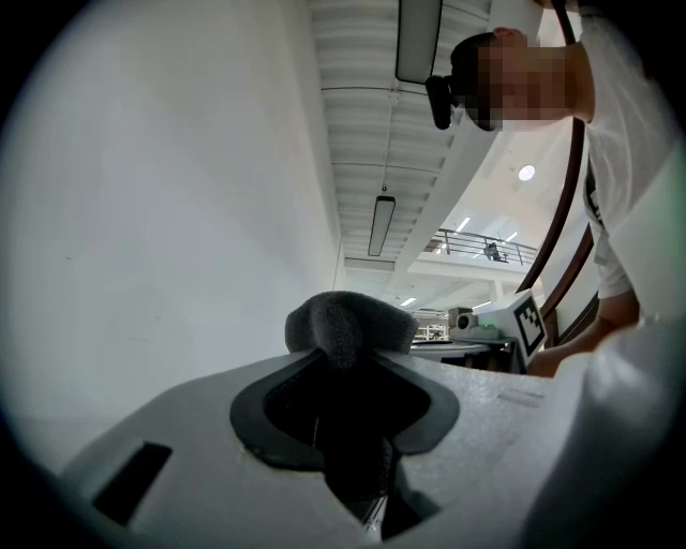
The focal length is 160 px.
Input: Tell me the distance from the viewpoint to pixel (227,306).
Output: 419 mm
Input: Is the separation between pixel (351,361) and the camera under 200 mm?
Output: yes
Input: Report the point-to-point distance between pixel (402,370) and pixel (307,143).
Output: 1111 mm
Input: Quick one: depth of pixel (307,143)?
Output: 793 mm
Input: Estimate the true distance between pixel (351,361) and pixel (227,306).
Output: 475 mm
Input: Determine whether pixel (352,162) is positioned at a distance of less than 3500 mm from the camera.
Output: yes
